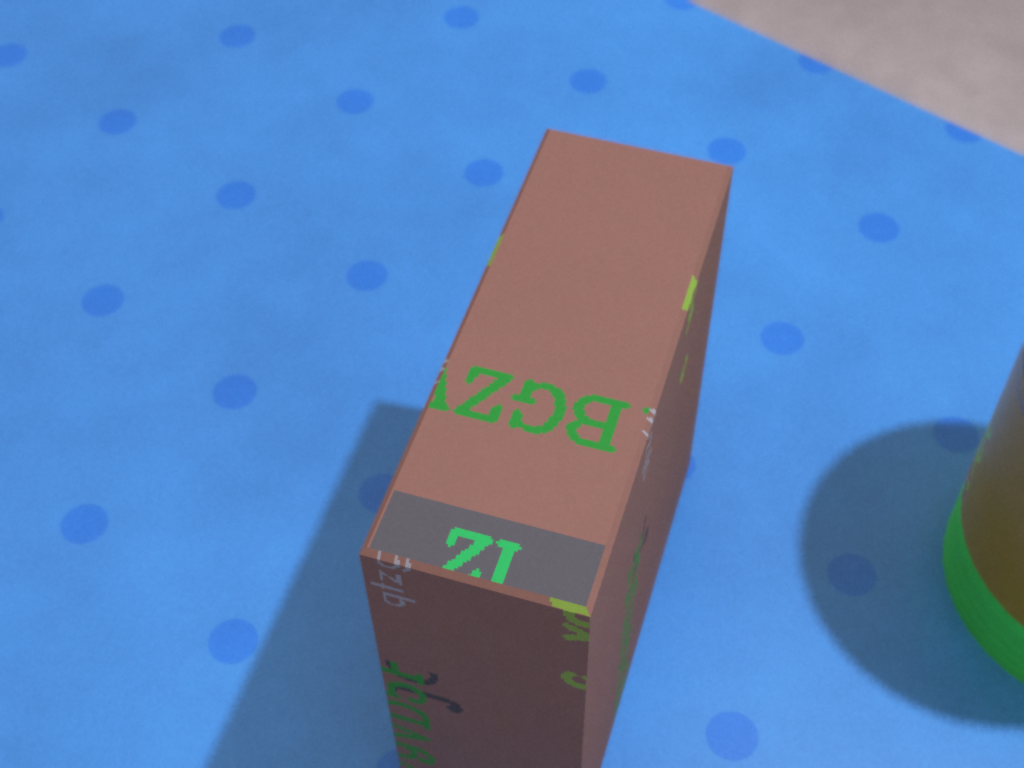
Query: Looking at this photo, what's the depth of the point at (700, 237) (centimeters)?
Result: 20.7 cm.
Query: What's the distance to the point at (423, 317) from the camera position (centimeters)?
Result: 30.5 cm.
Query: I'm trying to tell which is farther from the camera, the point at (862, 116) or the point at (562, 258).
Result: The point at (862, 116).
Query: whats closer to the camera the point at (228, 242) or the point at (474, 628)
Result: The point at (474, 628).
